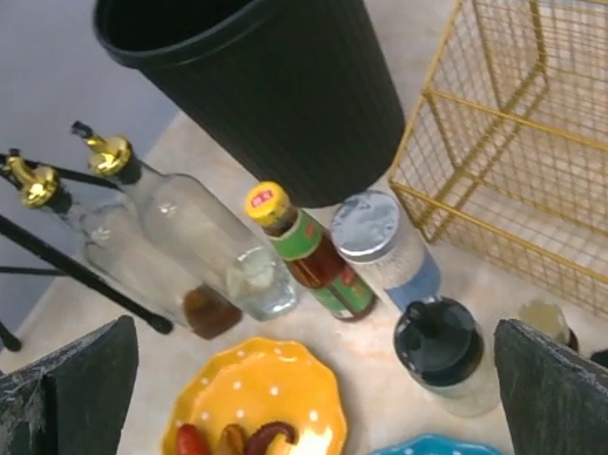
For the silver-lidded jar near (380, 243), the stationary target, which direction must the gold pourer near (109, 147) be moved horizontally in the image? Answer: right
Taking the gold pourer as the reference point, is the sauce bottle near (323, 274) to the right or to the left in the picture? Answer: right
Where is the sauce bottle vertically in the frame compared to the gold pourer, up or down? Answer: down
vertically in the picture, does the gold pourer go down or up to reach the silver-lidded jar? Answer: down
